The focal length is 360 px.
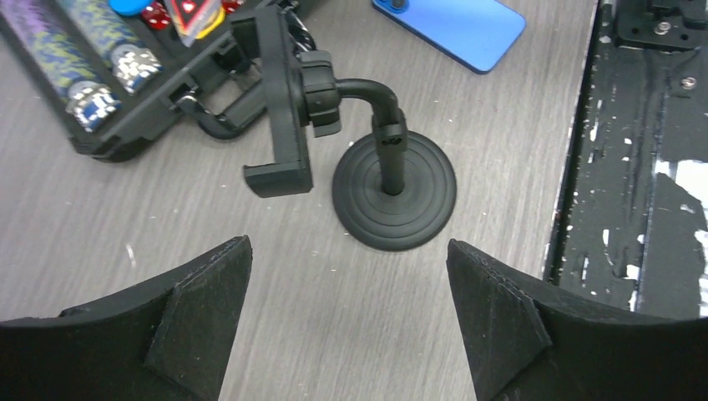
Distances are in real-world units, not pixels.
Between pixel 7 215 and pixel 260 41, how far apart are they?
1.360ft

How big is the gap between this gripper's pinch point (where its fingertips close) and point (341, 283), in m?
0.184

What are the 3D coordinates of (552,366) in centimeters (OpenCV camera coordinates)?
(4.0, 3.3, 7.2)

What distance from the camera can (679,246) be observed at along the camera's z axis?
294 millimetres

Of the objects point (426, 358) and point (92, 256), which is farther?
point (92, 256)

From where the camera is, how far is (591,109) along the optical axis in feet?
1.076

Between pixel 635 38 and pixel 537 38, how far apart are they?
8.3 centimetres

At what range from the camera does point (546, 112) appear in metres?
0.333

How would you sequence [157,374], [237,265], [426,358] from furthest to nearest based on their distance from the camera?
[426,358]
[237,265]
[157,374]

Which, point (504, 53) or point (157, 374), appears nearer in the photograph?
point (157, 374)

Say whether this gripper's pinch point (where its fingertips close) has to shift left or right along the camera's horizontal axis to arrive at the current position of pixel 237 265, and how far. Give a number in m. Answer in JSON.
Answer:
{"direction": "left", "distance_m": 0.040}

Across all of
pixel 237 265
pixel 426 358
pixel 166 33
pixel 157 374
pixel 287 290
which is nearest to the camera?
pixel 157 374

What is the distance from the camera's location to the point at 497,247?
12.40 inches

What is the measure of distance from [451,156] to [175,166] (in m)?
0.275

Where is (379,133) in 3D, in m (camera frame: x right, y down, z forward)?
(0.014, -0.036, 0.192)

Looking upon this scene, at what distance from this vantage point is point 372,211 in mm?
322

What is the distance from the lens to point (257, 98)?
346mm

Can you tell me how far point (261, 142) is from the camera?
1.184ft

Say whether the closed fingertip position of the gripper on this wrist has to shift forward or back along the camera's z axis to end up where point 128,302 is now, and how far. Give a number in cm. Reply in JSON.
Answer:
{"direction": "back", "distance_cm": 6.9}

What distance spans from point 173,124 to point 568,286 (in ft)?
1.336

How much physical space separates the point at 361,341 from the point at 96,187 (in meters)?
0.313

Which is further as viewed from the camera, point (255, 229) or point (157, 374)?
point (255, 229)

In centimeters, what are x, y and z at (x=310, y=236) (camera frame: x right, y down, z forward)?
(-4.1, 3.2, 33.7)

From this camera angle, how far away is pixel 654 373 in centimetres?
5.1

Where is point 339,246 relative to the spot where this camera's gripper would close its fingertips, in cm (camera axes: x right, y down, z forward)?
(-1.0, 2.3, 18.2)

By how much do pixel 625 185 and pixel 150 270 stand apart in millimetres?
443

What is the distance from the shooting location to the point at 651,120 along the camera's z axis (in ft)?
1.045
